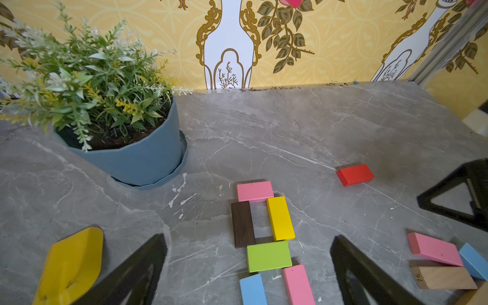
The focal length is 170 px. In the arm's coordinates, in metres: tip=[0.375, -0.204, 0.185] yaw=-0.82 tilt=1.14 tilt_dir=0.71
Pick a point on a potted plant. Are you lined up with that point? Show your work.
Potted plant: at (95, 89)
Going straight down, the gripper lands at: (232, 272)
Error right in the image ≈ -0.147 m
Error up in the image ≈ 0.126 m
Image right, in the arm's axes = (cos(yaw), sin(yaw)) = (cos(-0.82), sin(-0.82)) = (0.682, -0.731)
Image up, in the arm's axes = (-sin(yaw), cos(yaw)) = (0.731, 0.682)
Move = error right × image right + error up × image up = -0.147 × (0.682, -0.731) + 0.126 × (0.731, 0.682) = (-0.008, 0.193) m
New position = tip + move = (0.375, -0.204) + (-0.008, 0.193) = (0.367, -0.011) m
Length of the move = √((-0.008)² + 0.193²) = 0.193 m
Lined up (within 0.02 m)? 0.193 ≥ 0.02, so no
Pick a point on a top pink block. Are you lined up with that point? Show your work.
Top pink block: at (256, 192)
Going straight down, the gripper lands at: (232, 272)
Error right in the image ≈ 0.035 m
Error up in the image ≈ 0.104 m
Image right, in the arm's axes = (cos(yaw), sin(yaw)) = (cos(-0.82), sin(-0.82)) = (0.682, -0.731)
Image up, in the arm's axes = (-sin(yaw), cos(yaw)) = (0.731, 0.682)
Move = error right × image right + error up × image up = 0.035 × (0.682, -0.731) + 0.104 × (0.731, 0.682) = (0.100, 0.045) m
New position = tip + move = (0.375, -0.204) + (0.100, 0.045) = (0.475, -0.159) m
Length of the move = √(0.100² + 0.045²) = 0.110 m
Lined up (within 0.02 m)? 0.110 ≥ 0.02, so no
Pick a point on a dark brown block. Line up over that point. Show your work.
Dark brown block: at (244, 238)
Going straight down, the gripper lands at: (232, 272)
Error right in the image ≈ 0.015 m
Error up in the image ≈ 0.037 m
Image right, in the arm's axes = (cos(yaw), sin(yaw)) = (cos(-0.82), sin(-0.82)) = (0.682, -0.731)
Image up, in the arm's axes = (-sin(yaw), cos(yaw)) = (0.731, 0.682)
Move = error right × image right + error up × image up = 0.015 × (0.682, -0.731) + 0.037 × (0.731, 0.682) = (0.037, 0.014) m
New position = tip + move = (0.375, -0.204) + (0.037, 0.014) = (0.412, -0.190) m
Length of the move = √(0.037² + 0.014²) = 0.040 m
Lined up already (within 0.02 m)? 0.040 ≥ 0.02, so no
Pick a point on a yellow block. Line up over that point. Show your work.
Yellow block: at (282, 226)
Going straight down, the gripper lands at: (232, 272)
Error right in the image ≈ 0.072 m
Error up in the image ≈ 0.054 m
Image right, in the arm's axes = (cos(yaw), sin(yaw)) = (cos(-0.82), sin(-0.82)) = (0.682, -0.731)
Image up, in the arm's axes = (-sin(yaw), cos(yaw)) = (0.731, 0.682)
Move = error right × image right + error up × image up = 0.072 × (0.682, -0.731) + 0.054 × (0.731, 0.682) = (0.089, -0.016) m
New position = tip + move = (0.375, -0.204) + (0.089, -0.016) = (0.464, -0.220) m
Length of the move = √(0.089² + (-0.016)²) = 0.090 m
Lined up already (within 0.02 m)? 0.090 ≥ 0.02, so no
